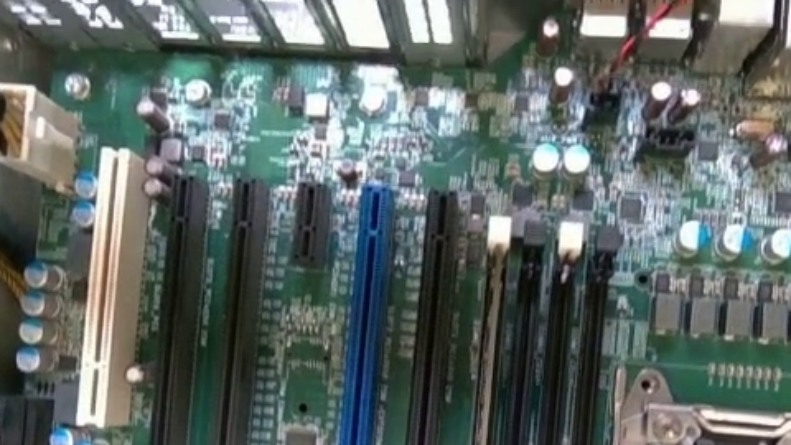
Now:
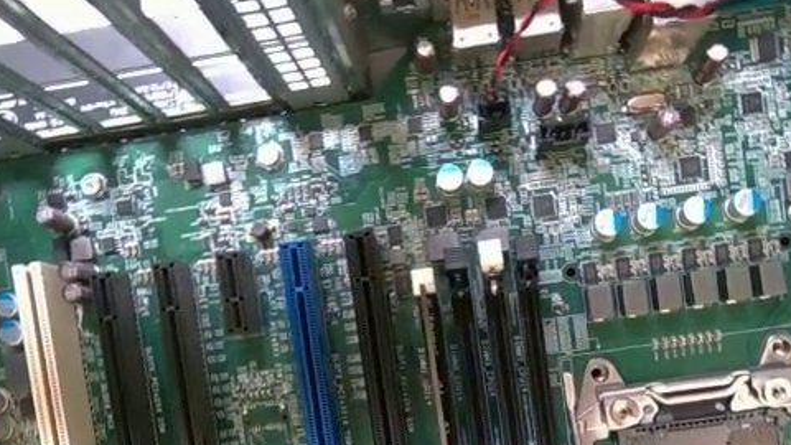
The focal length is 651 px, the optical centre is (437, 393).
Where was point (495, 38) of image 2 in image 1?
[622, 32]
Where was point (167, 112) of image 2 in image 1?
[286, 38]
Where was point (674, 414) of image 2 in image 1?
[716, 443]
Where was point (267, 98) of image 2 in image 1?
[386, 45]
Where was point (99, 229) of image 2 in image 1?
[192, 136]
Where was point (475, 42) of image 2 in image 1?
[601, 32]
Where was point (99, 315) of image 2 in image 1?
[172, 215]
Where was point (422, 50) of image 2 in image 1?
[548, 29]
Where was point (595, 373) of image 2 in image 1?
[645, 384]
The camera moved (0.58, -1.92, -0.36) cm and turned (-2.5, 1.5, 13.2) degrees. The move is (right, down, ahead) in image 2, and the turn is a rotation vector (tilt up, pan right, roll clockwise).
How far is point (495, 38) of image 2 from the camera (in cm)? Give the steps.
Same point in image 1: (622, 32)
Lens distortion: small
Corrected for the turn = (622, 32) rotated by (2.5, -1.5, -13.2) degrees = (516, -36)
Shift in y = -36 - 38 = -74 px
Pixels from centre = -36 - 393 = -429 px
Depth = (focal length · move down - pixels from centre · move ahead) / shift = (651 · (-1.92) - (-429) · (-0.36)) / (-74) = (-1249.92 - 154.44) / (-74) = -1404.36 / (-74) = 19.0 cm
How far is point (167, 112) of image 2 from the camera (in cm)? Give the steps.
Same point in image 1: (286, 38)
Lens distortion: small
Corrected for the turn = (286, 38) rotated by (2.5, -1.5, -13.2) degrees = (181, 45)
Shift in y = 45 - 112 = -67 px
Pixels from centre = 45 - 393 = -348 px
Depth = (focal length · move down - pixels from centre · move ahead) / shift = (651 · (-1.92) - (-348) · (-0.36)) / (-67) = (-1249.92 - 125.28) / (-67) = -1375.2 / (-67) = 20.5 cm
